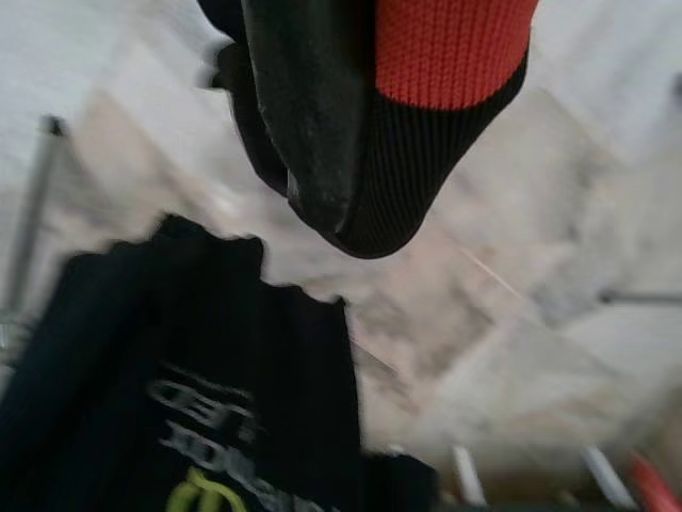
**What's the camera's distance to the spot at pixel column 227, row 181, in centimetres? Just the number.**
77.5

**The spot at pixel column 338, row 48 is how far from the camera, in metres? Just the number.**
0.070

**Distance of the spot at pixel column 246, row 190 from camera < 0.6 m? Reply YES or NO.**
NO

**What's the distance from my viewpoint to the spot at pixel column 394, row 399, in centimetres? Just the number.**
109.9

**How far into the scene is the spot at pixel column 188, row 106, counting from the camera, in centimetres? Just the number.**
70.2

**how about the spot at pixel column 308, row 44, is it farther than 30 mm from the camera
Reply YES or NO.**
YES

